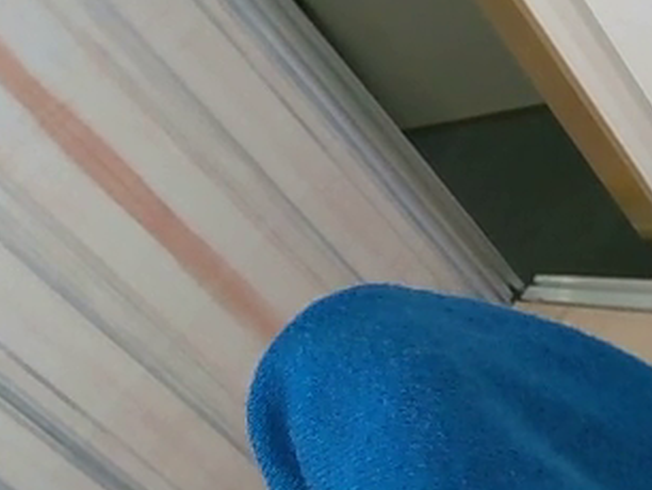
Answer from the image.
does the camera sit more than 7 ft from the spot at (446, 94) yep
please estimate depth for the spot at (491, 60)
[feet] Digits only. 10.9
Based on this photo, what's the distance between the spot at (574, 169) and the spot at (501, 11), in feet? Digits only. 6.9
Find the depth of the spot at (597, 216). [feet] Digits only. 8.2
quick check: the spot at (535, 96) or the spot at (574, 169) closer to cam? spot at (574, 169)
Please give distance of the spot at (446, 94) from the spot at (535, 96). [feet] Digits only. 1.6
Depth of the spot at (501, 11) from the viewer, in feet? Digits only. 2.7
